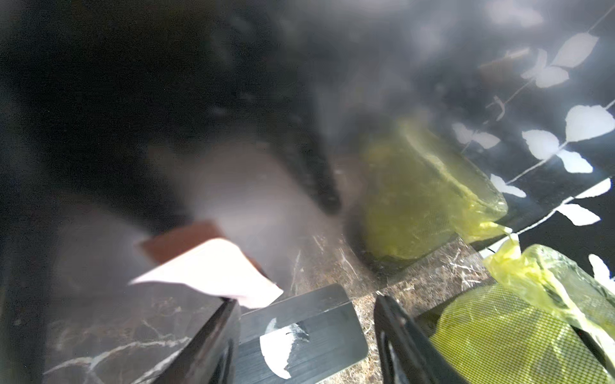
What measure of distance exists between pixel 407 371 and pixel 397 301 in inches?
19.83

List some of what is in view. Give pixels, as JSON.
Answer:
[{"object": "pink sticky note", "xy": [212, 273]}]

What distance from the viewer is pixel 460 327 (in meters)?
0.370

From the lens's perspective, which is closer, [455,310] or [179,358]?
[179,358]

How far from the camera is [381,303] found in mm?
90

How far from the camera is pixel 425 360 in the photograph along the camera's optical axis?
0.061m

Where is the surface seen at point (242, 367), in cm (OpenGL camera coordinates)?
(-8.2, -23.2, -29.6)

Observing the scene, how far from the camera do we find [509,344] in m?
0.300

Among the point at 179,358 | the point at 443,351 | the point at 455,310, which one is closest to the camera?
the point at 179,358

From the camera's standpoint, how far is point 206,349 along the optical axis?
6.8cm

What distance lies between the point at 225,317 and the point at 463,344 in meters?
0.444

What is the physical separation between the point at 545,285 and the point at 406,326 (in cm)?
33.8

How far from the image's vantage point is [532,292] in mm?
272

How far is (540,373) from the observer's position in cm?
27.8

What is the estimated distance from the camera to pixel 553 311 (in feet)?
0.825

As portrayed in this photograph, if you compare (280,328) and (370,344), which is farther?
(370,344)

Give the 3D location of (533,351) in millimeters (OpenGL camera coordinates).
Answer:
(301, -200, -280)

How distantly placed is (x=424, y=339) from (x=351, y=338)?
1.250 feet
